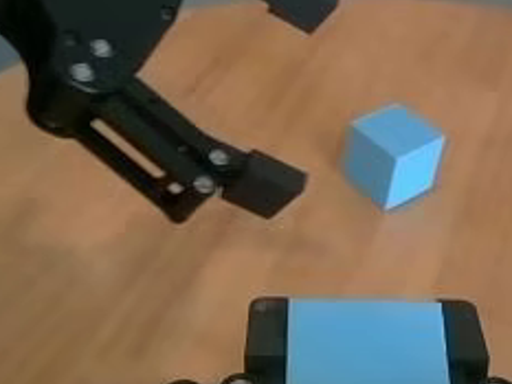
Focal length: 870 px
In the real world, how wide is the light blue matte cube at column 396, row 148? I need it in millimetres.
I'd put it at 46 mm.
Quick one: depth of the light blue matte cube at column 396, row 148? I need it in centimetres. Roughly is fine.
It's 37 cm away.
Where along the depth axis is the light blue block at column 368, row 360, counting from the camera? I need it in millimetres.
148 mm.
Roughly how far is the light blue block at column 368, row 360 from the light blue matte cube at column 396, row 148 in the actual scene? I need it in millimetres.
About 226 mm.
